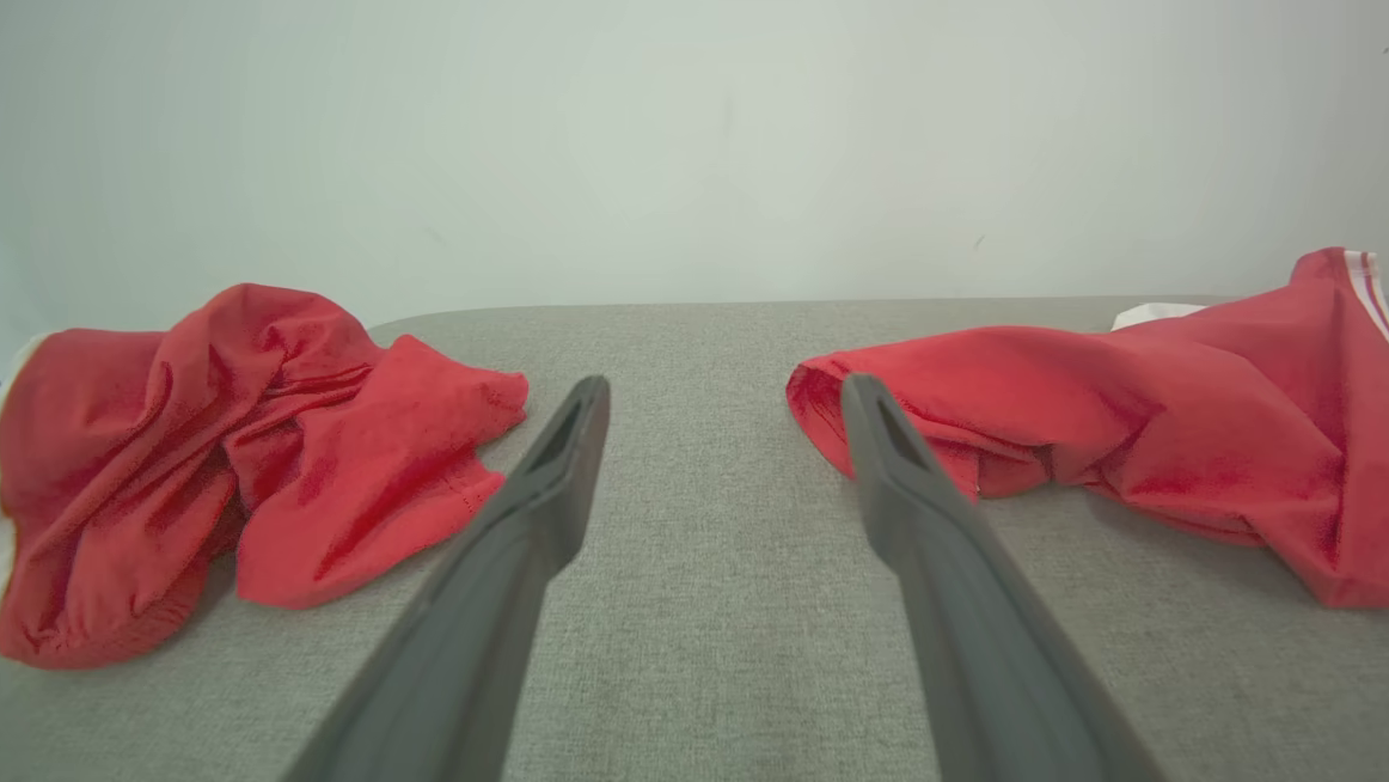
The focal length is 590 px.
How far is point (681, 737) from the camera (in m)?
0.193
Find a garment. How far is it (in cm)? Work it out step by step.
Location: (269, 437)
Endpoints: (192, 314), (271, 604)
Size in the image = √((271 - 192)² + (604 - 314)²) = 301 px
Physical size ≈ 12.2 cm
Depth = focal length · physical size / size in the image = 590 · 12.2 / 301 = 23.9 cm
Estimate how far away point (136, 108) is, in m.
0.578
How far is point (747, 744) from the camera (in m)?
0.190
